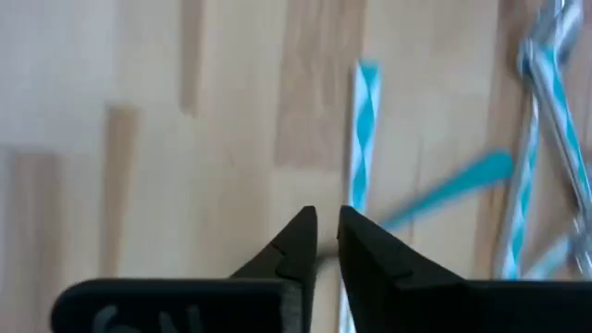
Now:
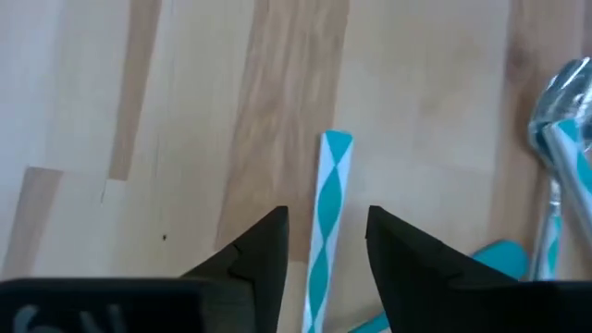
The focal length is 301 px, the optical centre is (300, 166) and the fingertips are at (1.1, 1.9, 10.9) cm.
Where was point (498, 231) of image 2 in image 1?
[492, 142]
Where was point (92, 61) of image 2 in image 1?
out of view
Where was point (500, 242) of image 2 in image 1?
[493, 155]
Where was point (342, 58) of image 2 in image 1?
out of view
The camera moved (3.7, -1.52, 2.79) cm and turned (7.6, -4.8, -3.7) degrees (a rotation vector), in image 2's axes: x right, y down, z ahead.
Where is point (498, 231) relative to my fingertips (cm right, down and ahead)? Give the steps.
In image 1: (492, 142)
Lens distortion: small
Without the rotation = (492, 142) rotated by (-7.6, 4.8, 3.7) degrees = (530, 196)
Parallax in y = 196 - 231 = -35 px
Pixels from centre = 196 - 166 = 30 px
Depth = (focal length * move down - pixels from centre * move ahead) / parallax = (301 * (-1.52) - 30 * 2.79) / (-35) = (-457.52 - 83.7) / (-35) = -541.22 / (-35) = 15.5 cm
Right of the camera = (x - centre x) * depth / focal length = (498 - 300) * 15.5 / 301 = 10.2 cm
Down from the camera = (y - centre y) * depth / focal length = (231 - 166) * 15.5 / 301 = 3.3 cm
Offset = (right, down, depth) - fingertips = (10.2, 3.3, 15.5) - (1.1, 1.9, 10.9) = (9.1, 1.4, 4.6) cm
If I closed now, would that point be between the fingertips? no
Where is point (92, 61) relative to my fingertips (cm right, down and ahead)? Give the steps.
In image 1: out of view, so can't triangulate
Depth by eye ~ 13.6 cm
Right of the camera ~ -9.6 cm
Down from the camera ~ -4.8 cm
Offset = (right, down, depth) - fingertips = (-9.6, -4.8, 13.6) - (1.1, 1.9, 10.9) = (-10.7, -6.7, 2.7) cm
If I closed now, would that point be between the fingertips? no
